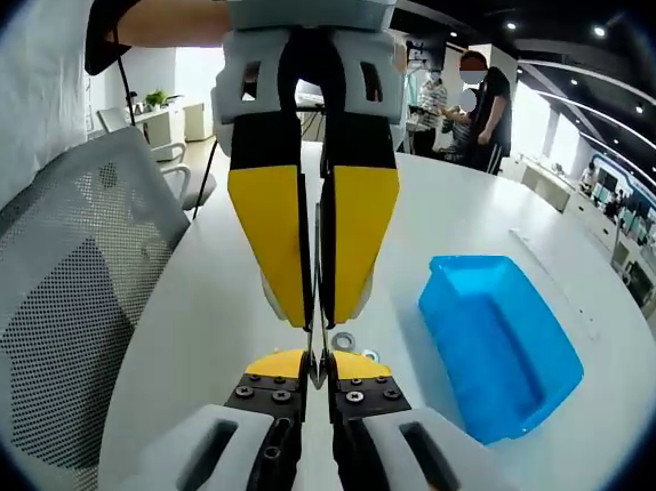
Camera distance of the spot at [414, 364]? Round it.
About 17cm.

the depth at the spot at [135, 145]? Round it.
About 20cm.

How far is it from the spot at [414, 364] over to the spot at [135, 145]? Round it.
About 37cm.

